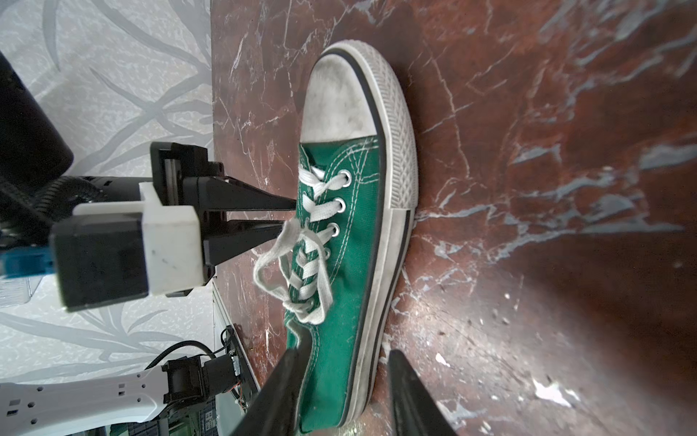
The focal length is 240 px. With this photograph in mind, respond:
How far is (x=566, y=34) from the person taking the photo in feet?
0.299

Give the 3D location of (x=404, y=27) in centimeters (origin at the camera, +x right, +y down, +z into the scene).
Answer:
(3.9, -10.8, 14.7)

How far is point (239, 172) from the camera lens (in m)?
0.449

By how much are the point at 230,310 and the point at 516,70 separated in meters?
0.651

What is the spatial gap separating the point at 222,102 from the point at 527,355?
60.4 centimetres

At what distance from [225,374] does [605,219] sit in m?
0.590

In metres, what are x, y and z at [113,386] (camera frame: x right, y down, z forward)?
(-0.335, 0.230, 0.363)

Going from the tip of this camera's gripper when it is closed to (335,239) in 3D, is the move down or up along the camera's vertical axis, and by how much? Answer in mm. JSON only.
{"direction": "up", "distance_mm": 38}

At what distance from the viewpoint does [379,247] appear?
0.472 ft

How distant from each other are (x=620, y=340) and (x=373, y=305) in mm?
105

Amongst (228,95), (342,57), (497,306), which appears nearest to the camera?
(497,306)

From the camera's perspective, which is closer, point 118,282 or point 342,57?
point 118,282

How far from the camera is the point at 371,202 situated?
0.459 ft

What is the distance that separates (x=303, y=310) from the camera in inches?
6.14

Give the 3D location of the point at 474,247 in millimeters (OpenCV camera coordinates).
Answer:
(68, 13, 123)

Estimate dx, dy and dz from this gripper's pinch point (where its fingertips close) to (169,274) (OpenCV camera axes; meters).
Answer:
(-0.071, -0.029, 0.009)

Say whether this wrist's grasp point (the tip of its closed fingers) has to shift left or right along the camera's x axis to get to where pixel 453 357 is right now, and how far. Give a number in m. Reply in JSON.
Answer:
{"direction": "right", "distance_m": 0.064}

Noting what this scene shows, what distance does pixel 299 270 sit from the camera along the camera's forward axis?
167 millimetres

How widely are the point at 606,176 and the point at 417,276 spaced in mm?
93

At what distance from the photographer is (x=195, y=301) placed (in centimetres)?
75.3

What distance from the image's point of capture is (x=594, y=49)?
8.6 cm

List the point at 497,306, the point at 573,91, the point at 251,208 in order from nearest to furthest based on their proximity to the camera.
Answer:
the point at 573,91
the point at 497,306
the point at 251,208

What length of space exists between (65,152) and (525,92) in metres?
0.260

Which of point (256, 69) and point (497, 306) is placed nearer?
point (497, 306)

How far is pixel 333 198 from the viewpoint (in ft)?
0.507

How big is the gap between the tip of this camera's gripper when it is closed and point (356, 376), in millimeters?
94

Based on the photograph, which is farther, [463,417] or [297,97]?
[297,97]
